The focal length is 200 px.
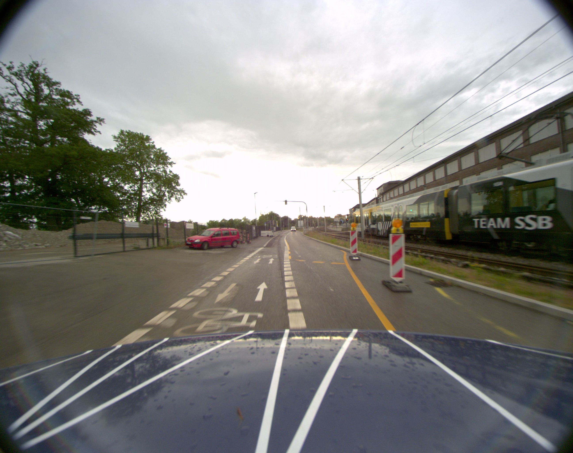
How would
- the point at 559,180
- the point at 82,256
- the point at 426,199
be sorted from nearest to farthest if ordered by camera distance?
the point at 559,180 → the point at 82,256 → the point at 426,199

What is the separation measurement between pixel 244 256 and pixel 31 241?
68.1ft

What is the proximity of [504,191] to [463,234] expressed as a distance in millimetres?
2857

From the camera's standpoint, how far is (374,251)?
10170 millimetres

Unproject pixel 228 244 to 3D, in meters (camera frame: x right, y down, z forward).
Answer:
(-4.79, 1.27, 16.27)

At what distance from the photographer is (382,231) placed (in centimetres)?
2021

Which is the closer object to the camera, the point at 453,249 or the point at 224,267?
the point at 224,267

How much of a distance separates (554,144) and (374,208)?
2779 centimetres

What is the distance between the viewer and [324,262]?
8.60m

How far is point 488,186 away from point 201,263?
1402 centimetres

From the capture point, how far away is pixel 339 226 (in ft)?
196

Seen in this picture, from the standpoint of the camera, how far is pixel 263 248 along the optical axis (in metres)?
16.6

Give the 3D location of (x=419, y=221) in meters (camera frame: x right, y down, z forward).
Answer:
(9.38, -0.53, 14.33)

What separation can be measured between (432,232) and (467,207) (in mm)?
3065

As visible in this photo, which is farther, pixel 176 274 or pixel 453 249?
pixel 453 249

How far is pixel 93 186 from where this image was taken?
28353 mm

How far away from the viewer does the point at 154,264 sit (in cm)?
906

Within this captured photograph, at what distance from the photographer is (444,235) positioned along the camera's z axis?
12.1 meters

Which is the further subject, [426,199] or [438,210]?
[426,199]

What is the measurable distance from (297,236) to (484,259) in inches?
842

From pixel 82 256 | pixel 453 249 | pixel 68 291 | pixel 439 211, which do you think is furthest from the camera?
pixel 439 211

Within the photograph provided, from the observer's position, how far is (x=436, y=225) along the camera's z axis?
12.6 metres

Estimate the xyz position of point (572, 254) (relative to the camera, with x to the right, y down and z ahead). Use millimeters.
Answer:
(9880, 880, 6967)
